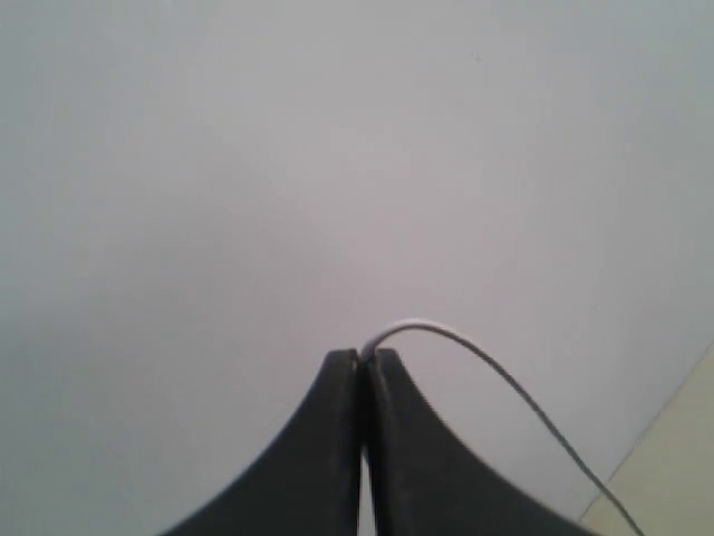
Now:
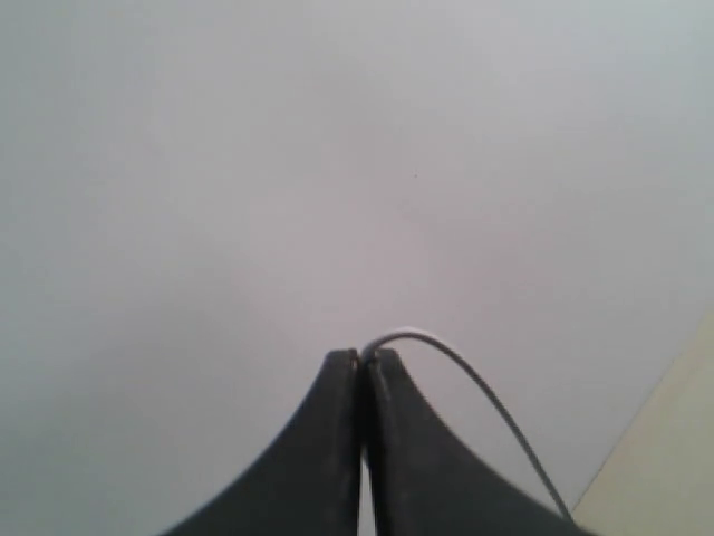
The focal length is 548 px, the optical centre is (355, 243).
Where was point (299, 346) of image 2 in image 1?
[339, 266]
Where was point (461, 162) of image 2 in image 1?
[531, 37]
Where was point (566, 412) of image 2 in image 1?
[640, 334]
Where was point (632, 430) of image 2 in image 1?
[711, 352]
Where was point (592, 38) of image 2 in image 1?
out of view
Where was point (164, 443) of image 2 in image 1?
[190, 377]
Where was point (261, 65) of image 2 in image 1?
out of view
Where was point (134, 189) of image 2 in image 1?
[130, 75]
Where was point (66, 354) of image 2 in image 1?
[66, 278]
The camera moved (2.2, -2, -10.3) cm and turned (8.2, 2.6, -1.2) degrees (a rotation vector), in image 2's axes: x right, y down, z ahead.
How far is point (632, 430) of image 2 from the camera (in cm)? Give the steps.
In image 1: (711, 352)
Lens distortion: small
Corrected for the turn = (711, 352) rotated by (-8.2, -2.6, 1.2) degrees = (687, 440)
Shift in x = 687 - 632 = 55 px
Pixels from centre = 687 - 355 = 332 px
Depth = (focal length * move right - pixels from centre * move ahead) / shift = (548 * 2.2 - 332 * (-10.3)) / 55 = (1205.6 - (-3419.6)) / 55 = 4625.2 / 55 = 84.1 cm
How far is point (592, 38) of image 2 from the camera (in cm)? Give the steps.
In image 1: out of view, so can't triangulate
Depth by eye ~ 78.6 cm
